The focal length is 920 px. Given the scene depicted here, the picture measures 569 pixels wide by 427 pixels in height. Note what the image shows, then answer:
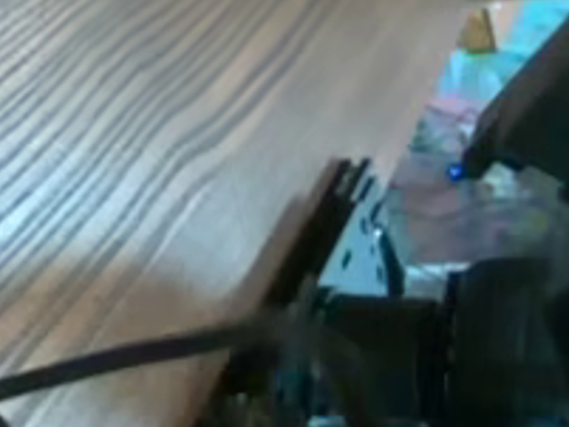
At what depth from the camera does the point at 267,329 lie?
0.491 metres

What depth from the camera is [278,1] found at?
549mm

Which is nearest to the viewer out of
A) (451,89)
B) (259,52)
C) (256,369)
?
(256,369)

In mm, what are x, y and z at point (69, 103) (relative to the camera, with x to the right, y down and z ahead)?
(-88, -45, 371)

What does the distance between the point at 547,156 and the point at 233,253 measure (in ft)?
1.079

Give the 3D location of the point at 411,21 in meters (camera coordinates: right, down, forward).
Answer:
(0.096, -0.153, 0.757)

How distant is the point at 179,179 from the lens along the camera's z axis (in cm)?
44.8

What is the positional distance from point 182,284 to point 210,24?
13.7 centimetres

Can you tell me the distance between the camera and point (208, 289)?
47.0 cm

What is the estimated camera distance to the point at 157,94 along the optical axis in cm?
43.1

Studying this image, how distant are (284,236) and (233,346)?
9.0 cm

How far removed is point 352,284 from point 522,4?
20.45 inches

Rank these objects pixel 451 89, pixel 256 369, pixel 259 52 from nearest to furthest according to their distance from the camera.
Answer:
pixel 256 369 < pixel 259 52 < pixel 451 89

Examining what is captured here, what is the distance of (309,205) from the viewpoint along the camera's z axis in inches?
22.79

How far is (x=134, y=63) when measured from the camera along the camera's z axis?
1.361 feet

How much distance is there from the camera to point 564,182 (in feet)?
0.568

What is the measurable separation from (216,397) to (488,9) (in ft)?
2.007

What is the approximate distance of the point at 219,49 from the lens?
485 mm

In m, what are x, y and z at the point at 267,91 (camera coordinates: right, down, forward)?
(-0.011, -0.070, 0.534)

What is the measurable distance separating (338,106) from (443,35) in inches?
9.47

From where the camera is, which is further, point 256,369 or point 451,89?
point 451,89
